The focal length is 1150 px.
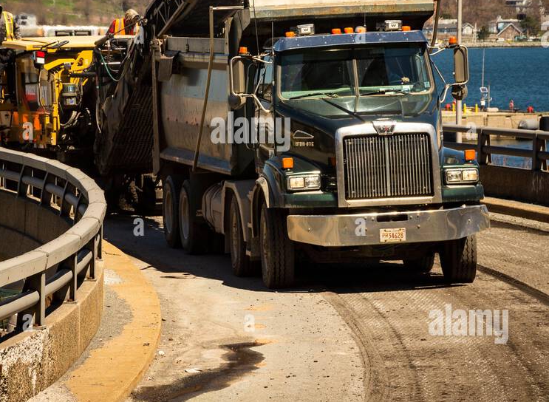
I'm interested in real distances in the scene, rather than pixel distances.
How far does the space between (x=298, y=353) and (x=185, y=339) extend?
4.63 feet

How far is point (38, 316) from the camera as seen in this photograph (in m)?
9.31

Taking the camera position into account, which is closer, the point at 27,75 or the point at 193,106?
the point at 193,106

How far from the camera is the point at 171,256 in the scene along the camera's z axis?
57.3 feet

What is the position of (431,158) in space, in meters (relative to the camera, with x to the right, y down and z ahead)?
(1.86, -0.50, 13.65)

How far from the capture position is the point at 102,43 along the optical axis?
21.8 m

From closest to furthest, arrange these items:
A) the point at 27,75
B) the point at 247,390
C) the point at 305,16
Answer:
the point at 247,390
the point at 305,16
the point at 27,75

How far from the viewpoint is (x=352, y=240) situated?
13.4m

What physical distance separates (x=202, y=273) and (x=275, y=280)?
1.94 meters

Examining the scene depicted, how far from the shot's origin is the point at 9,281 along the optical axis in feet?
28.0

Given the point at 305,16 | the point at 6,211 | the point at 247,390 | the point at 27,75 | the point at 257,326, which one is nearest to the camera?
the point at 247,390

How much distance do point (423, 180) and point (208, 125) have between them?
12.9ft

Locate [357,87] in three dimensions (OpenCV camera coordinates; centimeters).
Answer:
(104, -142, 1441)

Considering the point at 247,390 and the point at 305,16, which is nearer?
the point at 247,390

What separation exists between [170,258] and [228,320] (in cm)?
461

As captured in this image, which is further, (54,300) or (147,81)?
(147,81)

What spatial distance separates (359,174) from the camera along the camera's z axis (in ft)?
44.3

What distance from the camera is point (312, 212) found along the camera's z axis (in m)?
13.6

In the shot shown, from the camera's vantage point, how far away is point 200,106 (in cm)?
1673

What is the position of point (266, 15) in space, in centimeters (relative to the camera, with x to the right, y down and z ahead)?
(-10, -239, 1484)

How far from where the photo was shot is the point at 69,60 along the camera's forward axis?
78.9 feet

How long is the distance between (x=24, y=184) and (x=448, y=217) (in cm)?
709

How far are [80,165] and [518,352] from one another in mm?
14149
